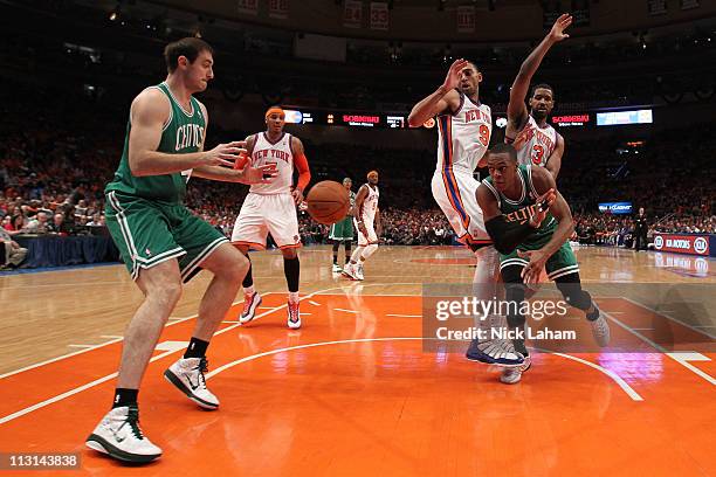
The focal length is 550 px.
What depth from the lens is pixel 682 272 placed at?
38.0 ft

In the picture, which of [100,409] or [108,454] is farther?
[100,409]

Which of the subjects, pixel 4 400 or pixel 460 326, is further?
pixel 460 326

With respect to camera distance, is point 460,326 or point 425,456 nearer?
point 425,456

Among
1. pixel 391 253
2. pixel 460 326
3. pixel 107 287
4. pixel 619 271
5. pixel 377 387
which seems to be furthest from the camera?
pixel 391 253

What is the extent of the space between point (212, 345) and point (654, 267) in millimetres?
11928

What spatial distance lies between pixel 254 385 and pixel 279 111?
312 cm

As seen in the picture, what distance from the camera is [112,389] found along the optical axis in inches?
138

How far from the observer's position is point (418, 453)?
2500mm

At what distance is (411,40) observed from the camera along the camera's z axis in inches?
1294

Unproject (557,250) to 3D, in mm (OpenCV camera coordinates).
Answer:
(1497, 92, 4109)

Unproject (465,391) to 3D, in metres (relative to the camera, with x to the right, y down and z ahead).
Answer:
(0.69, 0.99, 3.55)

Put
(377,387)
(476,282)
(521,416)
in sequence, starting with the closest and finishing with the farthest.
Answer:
(521,416), (377,387), (476,282)

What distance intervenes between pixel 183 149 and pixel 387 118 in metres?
33.6

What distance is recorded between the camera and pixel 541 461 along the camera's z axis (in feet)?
7.86

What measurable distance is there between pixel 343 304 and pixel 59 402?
440 centimetres

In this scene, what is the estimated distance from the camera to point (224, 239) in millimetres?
3395

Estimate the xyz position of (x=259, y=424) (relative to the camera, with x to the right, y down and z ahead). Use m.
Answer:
(-0.52, 0.99, 2.90)

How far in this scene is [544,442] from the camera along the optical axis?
2.62m

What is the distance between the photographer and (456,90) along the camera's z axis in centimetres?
457

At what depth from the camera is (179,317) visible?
6207mm

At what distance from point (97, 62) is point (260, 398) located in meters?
29.0

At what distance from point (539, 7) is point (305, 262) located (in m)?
24.7
